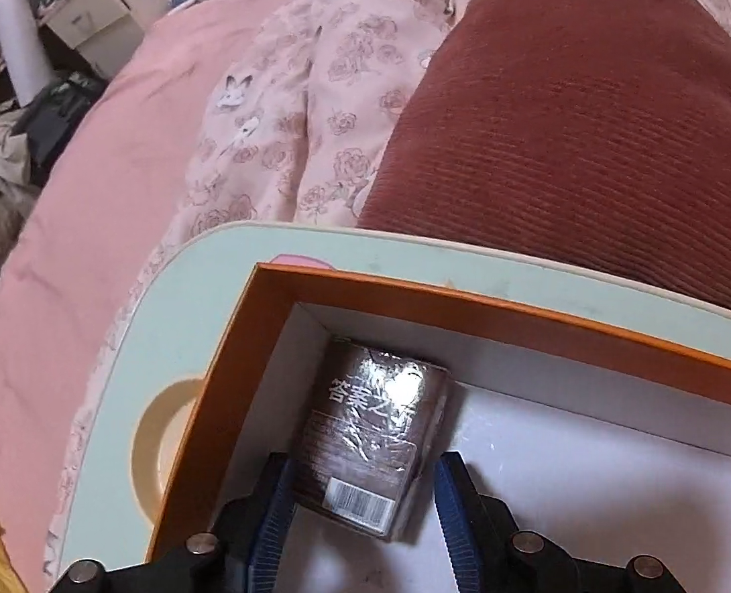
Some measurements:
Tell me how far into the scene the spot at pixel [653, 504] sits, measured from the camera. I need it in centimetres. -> 9.5 cm
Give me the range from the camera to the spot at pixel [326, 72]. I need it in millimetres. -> 375 mm
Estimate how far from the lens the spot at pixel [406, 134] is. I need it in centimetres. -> 19.3 cm
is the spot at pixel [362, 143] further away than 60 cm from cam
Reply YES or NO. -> NO
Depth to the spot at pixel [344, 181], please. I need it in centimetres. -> 32.4 cm
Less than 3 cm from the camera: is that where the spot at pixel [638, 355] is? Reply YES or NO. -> NO
